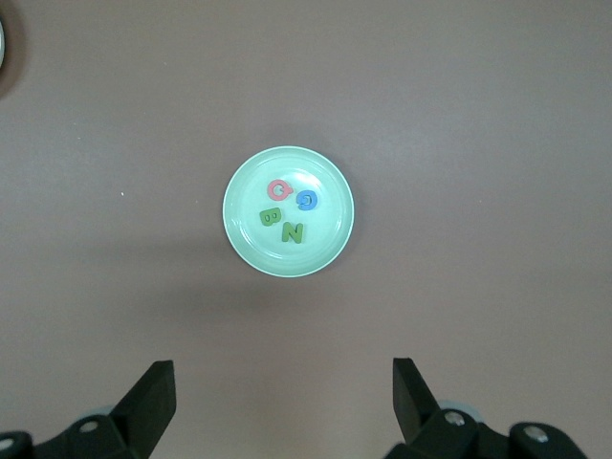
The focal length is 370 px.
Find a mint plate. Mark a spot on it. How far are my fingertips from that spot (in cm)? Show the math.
Where the fingertips would meet: pixel (283, 365), depth: about 16.4 cm
Mint plate: pixel (243, 250), depth: about 57.1 cm
Forward = object depth - fingertip depth = 57.1 - 16.4 = 40.7 cm
Right of the fingertips: about -8.9 cm
Down from the fingertips: about -3.0 cm
Total distance = sqrt(forward^2 + right^2 + down^2) = sqrt(40.7^2 + (-8.9)^2 + (-3.0)^2) = 41.8 cm
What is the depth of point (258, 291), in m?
0.599
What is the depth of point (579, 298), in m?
0.586
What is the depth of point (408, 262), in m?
0.587
